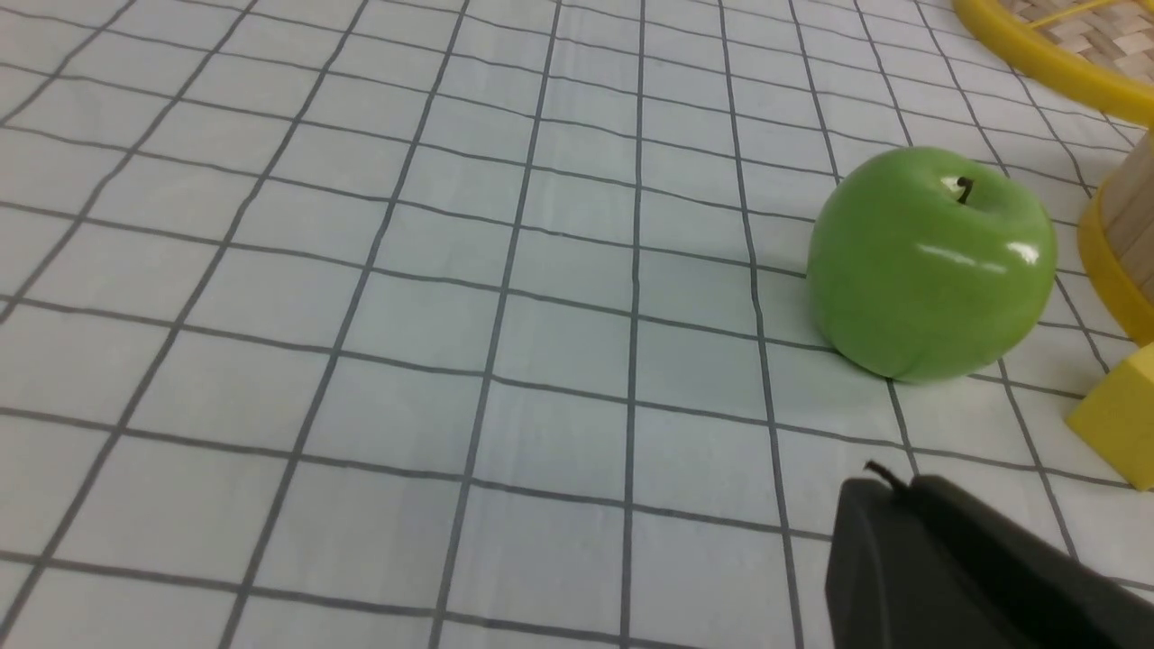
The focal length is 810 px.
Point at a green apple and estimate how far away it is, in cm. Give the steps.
Location: (931, 246)
Opposite edges: (880, 374), (976, 162)
Span in pixels = sqrt((976 - 880)^2 + (374 - 162)^2) = 233 px
Actual span: about 7.9 cm
Depth = focal length * actual span / span in pixels = 810 * 7.9 / 233 = 27.5 cm
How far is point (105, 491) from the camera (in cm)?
21.5
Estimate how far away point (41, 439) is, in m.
0.22
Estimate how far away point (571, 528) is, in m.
0.23
